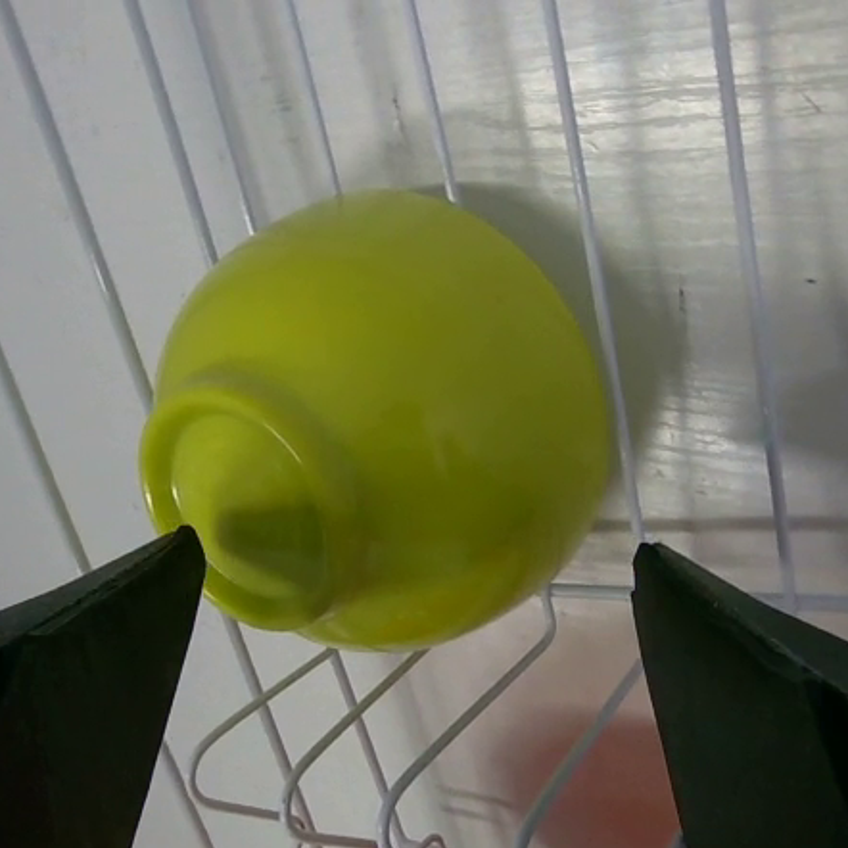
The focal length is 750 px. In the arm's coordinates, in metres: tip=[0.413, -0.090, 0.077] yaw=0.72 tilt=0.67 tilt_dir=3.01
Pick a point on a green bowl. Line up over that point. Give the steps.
Green bowl: pixel (382, 413)
Spot straight below the gripper: (416, 554)
Gap right in the picture ≈ -0.003 m
Gap up in the picture ≈ 0.031 m
Picture right, in the arm's axes = (cos(yaw), sin(yaw)) = (cos(0.72), sin(0.72)) = (0.752, 0.659)
Picture up, in the arm's axes = (-sin(yaw), cos(yaw)) = (-0.659, 0.752)
Move = gap right × picture right + gap up × picture up = -0.003 × (0.752, 0.659) + 0.031 × (-0.659, 0.752) = (-0.023, 0.021) m
Target = tip + move = (0.413, -0.090) + (-0.023, 0.021) = (0.390, -0.069) m
Distance to move = √((-0.023)² + 0.021²) = 0.031 m
Lined up to begin with (within 0.02 m)? 0.031 ≥ 0.02, so no
